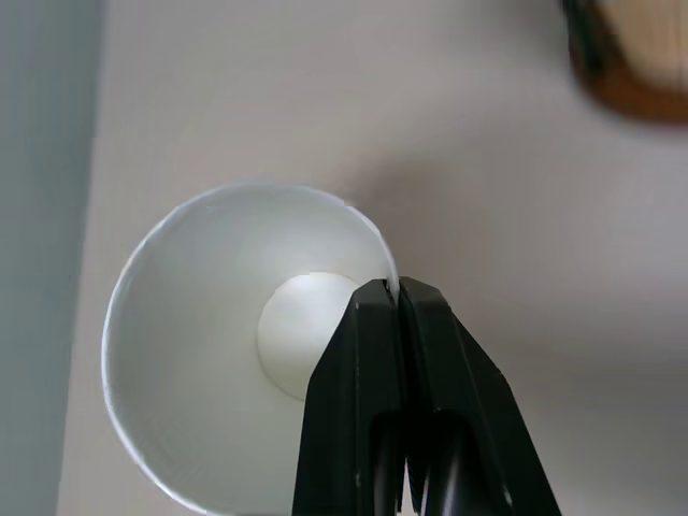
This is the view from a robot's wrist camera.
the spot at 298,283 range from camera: 15.3 centimetres
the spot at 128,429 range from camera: 8.5 centimetres
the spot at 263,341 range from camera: 15.2 centimetres
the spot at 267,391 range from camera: 14.2 centimetres
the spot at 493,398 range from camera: 6.3 centimetres
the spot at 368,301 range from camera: 7.9 centimetres
